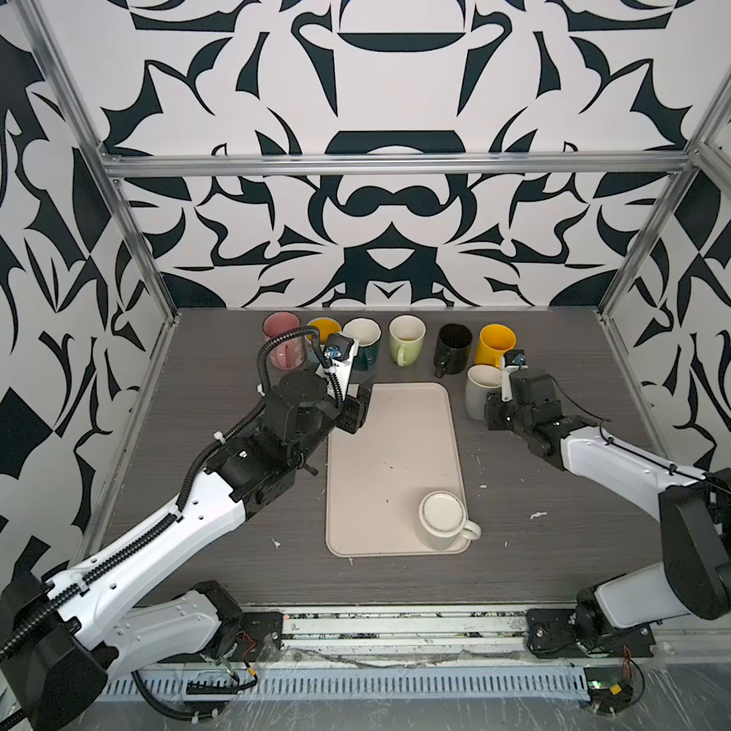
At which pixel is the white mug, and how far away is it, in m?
(444, 520), 0.800 m
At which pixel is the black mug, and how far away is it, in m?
(452, 345), 1.041 m
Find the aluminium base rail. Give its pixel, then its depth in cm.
(342, 639), 76.0 cm
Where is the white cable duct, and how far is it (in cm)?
(501, 683), 71.6 cm
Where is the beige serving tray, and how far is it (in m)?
(378, 478), 0.932 m
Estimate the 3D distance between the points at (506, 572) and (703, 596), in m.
0.42
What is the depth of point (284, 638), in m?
0.76
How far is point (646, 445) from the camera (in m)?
1.00
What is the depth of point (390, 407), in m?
1.05
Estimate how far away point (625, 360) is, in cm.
120.1
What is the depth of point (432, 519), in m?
0.80
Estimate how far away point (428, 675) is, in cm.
72.3
